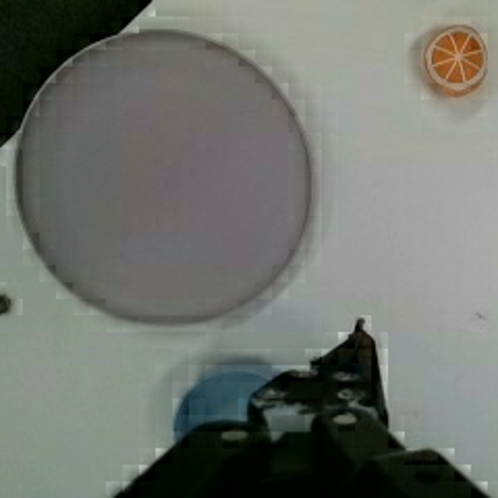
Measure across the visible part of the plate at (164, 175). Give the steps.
Real size ≈ 23.9 cm
Edges: (17, 176), (310, 176)
Size in pixels = 310 - 17 = 293 px
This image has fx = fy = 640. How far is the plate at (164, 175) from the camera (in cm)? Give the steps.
Depth = focal length · real size / size in pixels = 640 · 23.9 / 293 = 52.2 cm
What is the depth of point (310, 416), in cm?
11.2
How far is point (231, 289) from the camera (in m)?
0.527
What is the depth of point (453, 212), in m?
0.544
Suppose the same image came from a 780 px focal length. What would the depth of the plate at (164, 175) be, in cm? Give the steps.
Depth = focal length · real size / size in pixels = 780 · 23.9 / 293 = 63.6 cm
